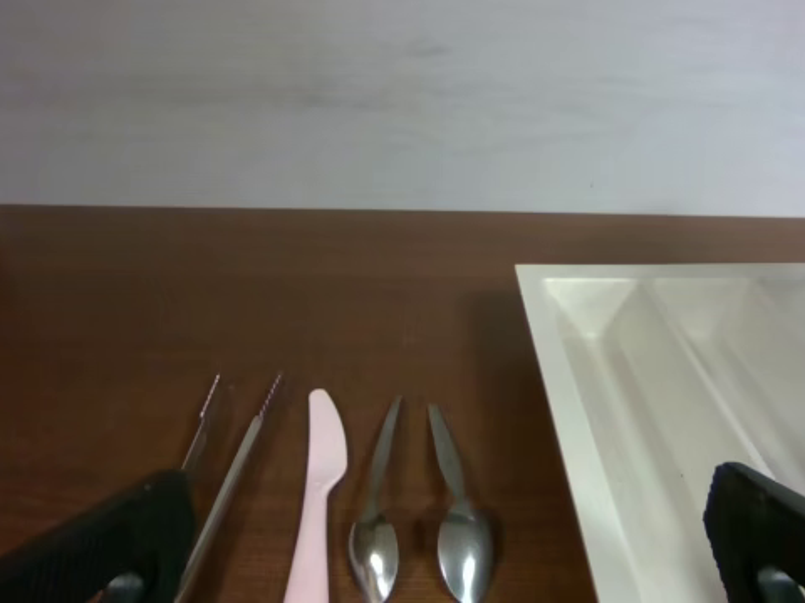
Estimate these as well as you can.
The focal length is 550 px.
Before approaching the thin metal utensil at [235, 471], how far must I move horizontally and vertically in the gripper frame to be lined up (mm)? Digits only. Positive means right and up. -123, -147
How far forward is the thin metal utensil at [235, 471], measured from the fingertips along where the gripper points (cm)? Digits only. 16.1
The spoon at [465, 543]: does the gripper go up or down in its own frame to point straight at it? down
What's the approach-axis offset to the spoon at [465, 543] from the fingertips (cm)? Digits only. 10.8
